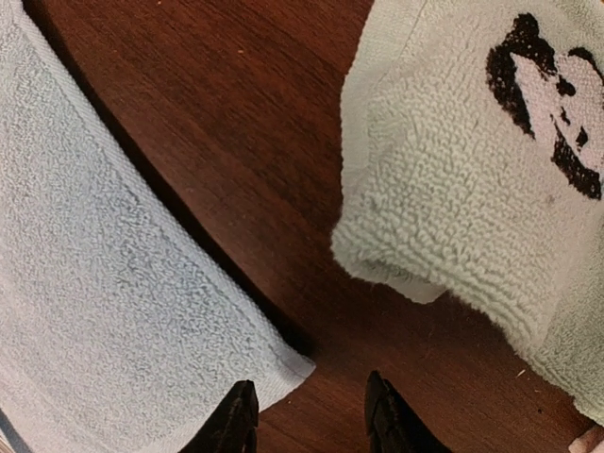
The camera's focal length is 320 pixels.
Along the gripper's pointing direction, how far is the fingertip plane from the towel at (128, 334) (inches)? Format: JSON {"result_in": 1.0}
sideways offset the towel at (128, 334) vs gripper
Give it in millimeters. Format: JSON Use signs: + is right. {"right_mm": -77}
